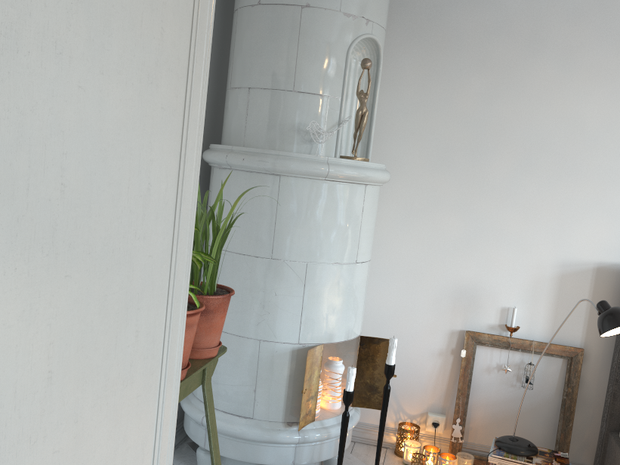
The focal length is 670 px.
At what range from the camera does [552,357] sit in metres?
3.05

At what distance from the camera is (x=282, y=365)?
100.0 inches

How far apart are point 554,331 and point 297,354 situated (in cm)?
127

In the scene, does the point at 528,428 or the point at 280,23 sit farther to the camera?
the point at 528,428

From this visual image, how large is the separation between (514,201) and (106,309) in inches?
103

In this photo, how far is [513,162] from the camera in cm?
303

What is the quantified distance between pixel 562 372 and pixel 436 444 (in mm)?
687

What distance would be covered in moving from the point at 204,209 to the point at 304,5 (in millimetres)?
1100

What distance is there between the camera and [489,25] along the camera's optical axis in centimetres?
301

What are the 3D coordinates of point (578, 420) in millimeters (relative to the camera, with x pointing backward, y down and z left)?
(-3049, 866, -1242)

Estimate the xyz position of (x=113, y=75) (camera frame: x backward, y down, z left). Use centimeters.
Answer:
(-67, -15, 19)

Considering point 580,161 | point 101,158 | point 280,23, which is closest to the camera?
point 101,158

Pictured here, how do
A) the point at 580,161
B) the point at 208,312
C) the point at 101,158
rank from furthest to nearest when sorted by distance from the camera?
the point at 580,161 > the point at 208,312 > the point at 101,158

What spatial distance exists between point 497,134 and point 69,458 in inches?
106

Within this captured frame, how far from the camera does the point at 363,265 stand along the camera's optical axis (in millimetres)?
2687

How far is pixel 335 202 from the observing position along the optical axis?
2517 mm

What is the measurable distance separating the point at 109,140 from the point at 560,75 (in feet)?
8.86

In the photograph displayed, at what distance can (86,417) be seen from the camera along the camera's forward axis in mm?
702

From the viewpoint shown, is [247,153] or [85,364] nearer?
[85,364]

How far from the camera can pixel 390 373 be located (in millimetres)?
2467

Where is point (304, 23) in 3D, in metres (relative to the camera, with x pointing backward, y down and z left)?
(-2.47, -0.76, 0.02)

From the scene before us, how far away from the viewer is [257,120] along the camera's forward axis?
8.33 ft
